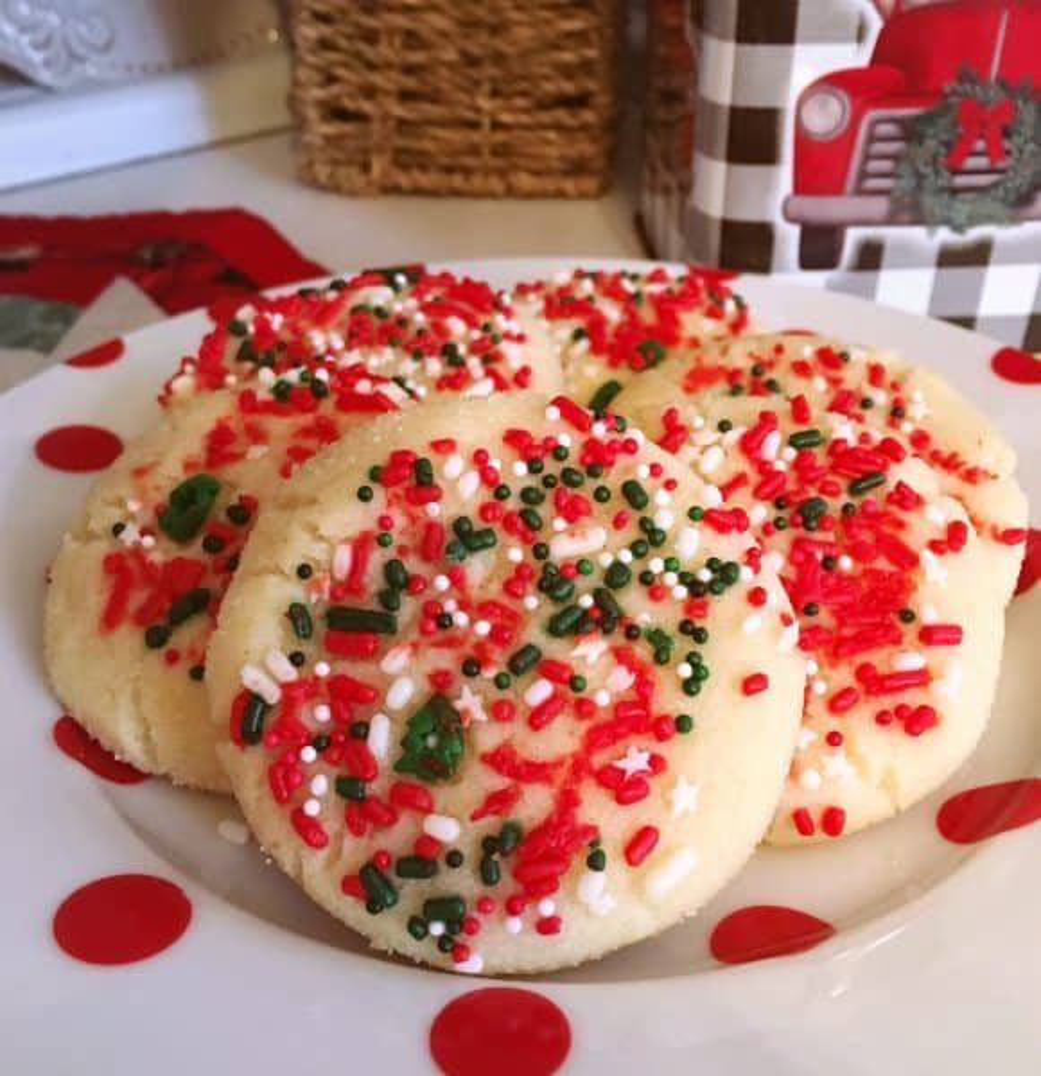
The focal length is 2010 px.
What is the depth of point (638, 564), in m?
0.26
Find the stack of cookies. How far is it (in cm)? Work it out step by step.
Position in the image: (542, 598)
Edge pixels: (47, 612), (1009, 583)
Size in pixels = √((1009 − 47)² + (612 − 583)²) = 962 px
True size ≈ 12.9 cm
Distance from the camera = focal length × true size / size in pixels = 2010 × 12.9 / 962 = 27.0 cm
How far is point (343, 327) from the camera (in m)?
0.32
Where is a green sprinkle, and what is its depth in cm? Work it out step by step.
Position in the image: (433, 741)
Edge pixels: (422, 779), (444, 696)
Size in pixels = √((444 − 422)² + (779 − 696)²) = 86 px
True size ≈ 1.1 cm
Distance from the camera = focal length × true size / size in pixels = 2010 × 1.1 / 86 = 25.7 cm
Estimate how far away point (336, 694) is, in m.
0.26
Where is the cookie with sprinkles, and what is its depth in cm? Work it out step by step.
Position in the image: (505, 687)
Edge pixels: (257, 526), (752, 849)
Size in pixels = √((752 − 257)² + (849 − 526)²) = 591 px
True size ≈ 7.6 cm
Distance from the camera = focal length × true size / size in pixels = 2010 × 7.6 / 591 = 25.8 cm
